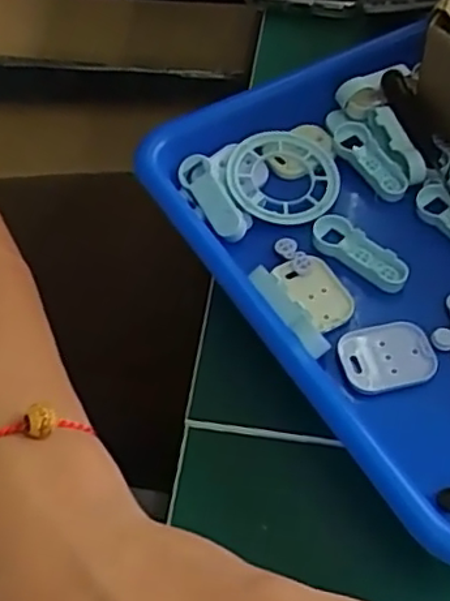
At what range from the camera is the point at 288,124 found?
383mm

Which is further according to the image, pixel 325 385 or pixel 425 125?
pixel 425 125

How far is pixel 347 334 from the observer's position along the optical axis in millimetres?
319

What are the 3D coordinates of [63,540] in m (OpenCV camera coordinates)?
(-0.042, 0.062, 0.195)

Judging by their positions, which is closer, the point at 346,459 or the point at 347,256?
the point at 346,459

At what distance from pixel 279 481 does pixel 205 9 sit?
25.30 inches

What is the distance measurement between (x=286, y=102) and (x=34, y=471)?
0.25m

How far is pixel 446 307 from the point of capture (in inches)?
12.87

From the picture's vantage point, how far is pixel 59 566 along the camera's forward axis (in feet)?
0.62

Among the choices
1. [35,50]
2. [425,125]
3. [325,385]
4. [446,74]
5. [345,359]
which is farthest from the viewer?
[35,50]

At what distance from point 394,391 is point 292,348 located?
4.9 cm

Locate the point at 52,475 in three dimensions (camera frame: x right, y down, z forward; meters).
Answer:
(-0.048, 0.048, 0.206)

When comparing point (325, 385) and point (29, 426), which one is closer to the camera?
point (29, 426)

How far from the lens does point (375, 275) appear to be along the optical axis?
0.34 meters

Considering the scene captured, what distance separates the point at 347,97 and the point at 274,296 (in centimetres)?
14.4

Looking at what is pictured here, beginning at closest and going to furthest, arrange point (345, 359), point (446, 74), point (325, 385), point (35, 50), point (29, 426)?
point (29, 426) → point (325, 385) → point (345, 359) → point (446, 74) → point (35, 50)

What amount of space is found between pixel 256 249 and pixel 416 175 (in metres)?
0.09

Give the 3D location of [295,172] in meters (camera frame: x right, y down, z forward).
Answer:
(0.037, -0.067, 0.377)

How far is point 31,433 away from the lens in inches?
8.36

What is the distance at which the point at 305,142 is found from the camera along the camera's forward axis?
14.81 inches

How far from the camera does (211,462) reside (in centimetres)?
30.6

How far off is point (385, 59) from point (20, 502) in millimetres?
310

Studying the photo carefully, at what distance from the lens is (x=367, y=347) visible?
1.042ft
